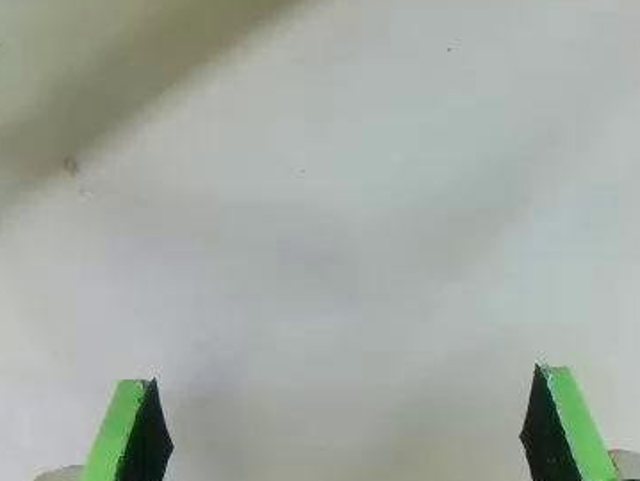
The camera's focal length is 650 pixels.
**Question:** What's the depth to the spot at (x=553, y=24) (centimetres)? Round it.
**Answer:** 23 centimetres

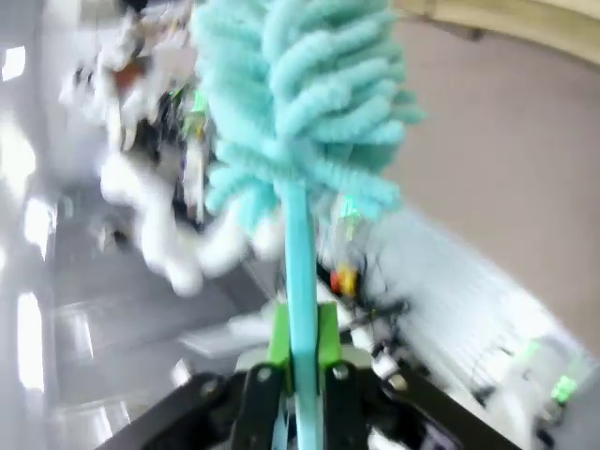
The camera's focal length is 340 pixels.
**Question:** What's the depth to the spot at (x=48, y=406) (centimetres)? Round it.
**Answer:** 236 centimetres

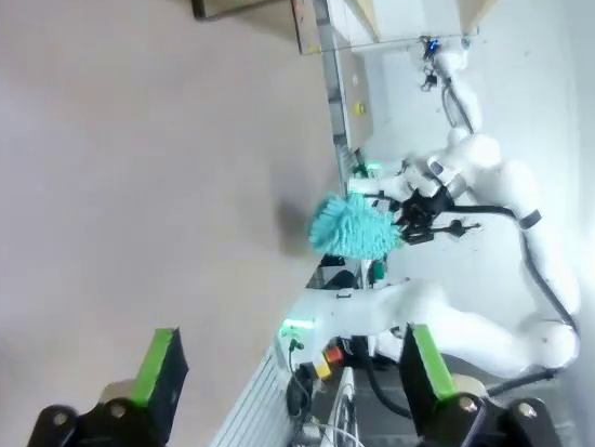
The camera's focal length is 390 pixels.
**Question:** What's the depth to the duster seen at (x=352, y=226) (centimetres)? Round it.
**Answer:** 61 centimetres

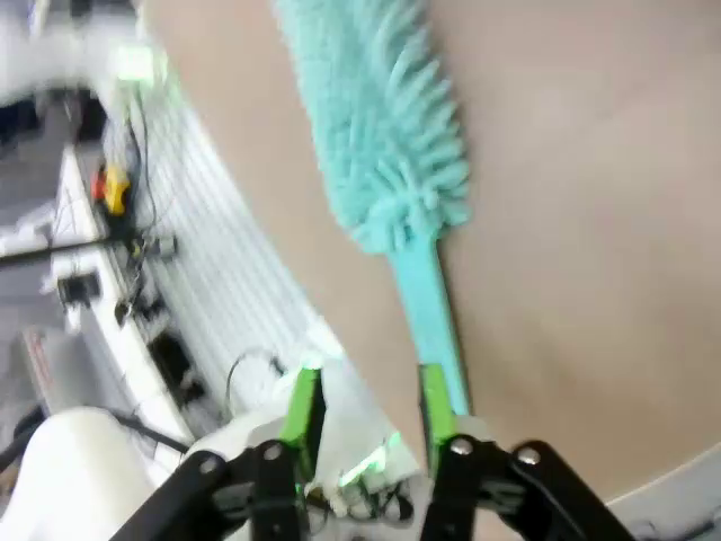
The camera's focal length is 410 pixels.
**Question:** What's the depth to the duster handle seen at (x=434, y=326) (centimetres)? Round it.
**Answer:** 28 centimetres

